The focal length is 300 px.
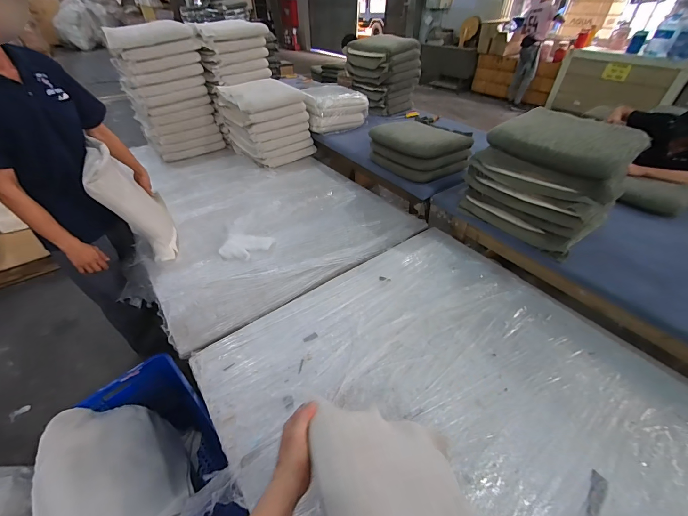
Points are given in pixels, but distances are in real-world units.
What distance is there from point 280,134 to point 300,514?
1.866 meters

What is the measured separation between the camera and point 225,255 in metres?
1.303

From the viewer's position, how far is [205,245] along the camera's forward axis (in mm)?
1373

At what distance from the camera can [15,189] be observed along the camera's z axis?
96.5cm

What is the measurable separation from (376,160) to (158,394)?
1541mm

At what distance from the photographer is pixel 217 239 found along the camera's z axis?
1.400 metres

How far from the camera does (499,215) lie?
1222 mm

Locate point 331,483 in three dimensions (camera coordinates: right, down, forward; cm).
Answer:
(-1.7, 31.7, 41.8)

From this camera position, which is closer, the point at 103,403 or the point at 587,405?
the point at 587,405

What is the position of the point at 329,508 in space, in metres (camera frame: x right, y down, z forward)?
(-0.019, 0.333, 0.395)

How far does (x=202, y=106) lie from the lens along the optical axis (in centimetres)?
199.3

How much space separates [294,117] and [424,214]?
107.5 cm

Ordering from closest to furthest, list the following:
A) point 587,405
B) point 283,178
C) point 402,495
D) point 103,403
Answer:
point 402,495, point 587,405, point 103,403, point 283,178

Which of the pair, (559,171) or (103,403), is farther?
(103,403)

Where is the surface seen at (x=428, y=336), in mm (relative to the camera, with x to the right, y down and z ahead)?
(286, 265, 1008)

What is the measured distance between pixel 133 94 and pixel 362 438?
87.34 inches

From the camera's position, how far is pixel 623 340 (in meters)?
1.011

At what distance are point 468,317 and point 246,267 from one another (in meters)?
0.910

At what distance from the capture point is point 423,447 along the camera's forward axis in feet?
2.245

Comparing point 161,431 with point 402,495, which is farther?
point 161,431

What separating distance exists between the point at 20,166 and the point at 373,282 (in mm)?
1252

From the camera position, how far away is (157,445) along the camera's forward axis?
1093mm

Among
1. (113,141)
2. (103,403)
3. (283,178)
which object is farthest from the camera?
(283,178)
